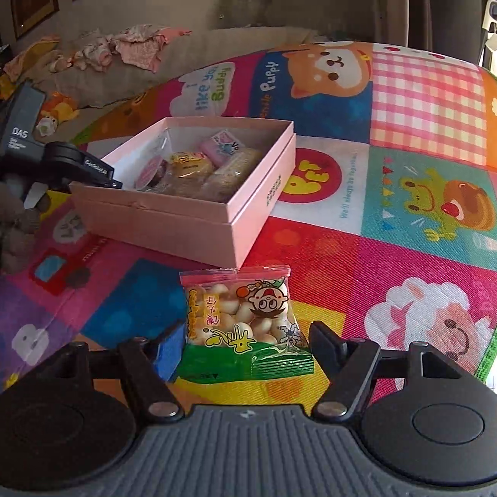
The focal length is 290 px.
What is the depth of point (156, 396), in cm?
6.0
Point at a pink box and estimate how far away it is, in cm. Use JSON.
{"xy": [210, 233], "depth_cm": 22.2}
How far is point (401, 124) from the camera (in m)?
0.350
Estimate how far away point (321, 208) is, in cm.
30.8
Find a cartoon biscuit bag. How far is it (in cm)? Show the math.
Pixel: (242, 328)
Edges: (238, 270), (246, 380)
Apparent span = √((246 − 238)² + (380 − 270)²) = 110 px
Actual span ≈ 5.2 cm
Depth = focal length × actual span ÷ apparent span = 290 × 5.2 ÷ 110 = 13.7 cm
